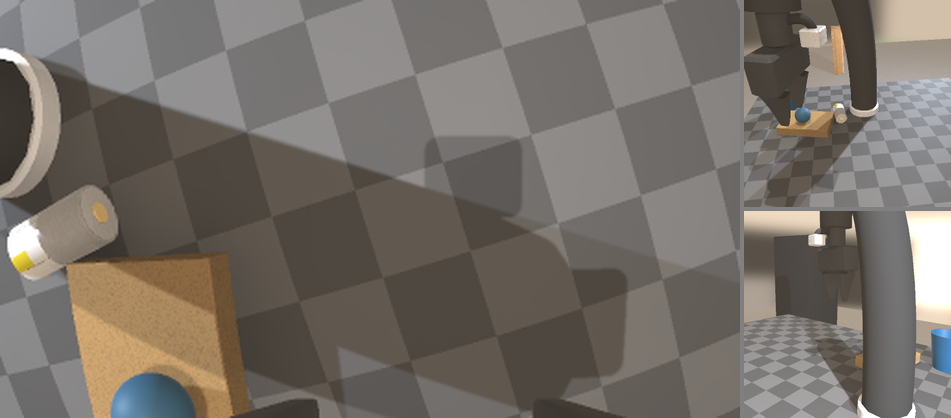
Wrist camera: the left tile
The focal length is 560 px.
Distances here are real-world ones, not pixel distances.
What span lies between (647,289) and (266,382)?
0.20 metres

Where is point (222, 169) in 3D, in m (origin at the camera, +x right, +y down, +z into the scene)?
(-0.076, -0.020, 0.283)

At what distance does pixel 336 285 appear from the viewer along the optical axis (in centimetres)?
27.8

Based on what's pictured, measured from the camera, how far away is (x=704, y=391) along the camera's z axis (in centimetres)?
25.3

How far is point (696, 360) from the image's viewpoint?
25.3 centimetres

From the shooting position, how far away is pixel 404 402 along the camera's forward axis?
277 millimetres

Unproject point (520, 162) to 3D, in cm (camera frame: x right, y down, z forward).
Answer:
(7.2, -2.2, 26.1)

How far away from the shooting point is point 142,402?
23.1cm

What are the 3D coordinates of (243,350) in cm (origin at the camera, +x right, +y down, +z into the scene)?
(-6.8, 7.5, 28.8)

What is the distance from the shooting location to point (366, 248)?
27.4cm

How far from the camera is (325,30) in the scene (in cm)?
27.1

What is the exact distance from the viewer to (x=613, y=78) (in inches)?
9.91

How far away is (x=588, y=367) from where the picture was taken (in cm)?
26.2
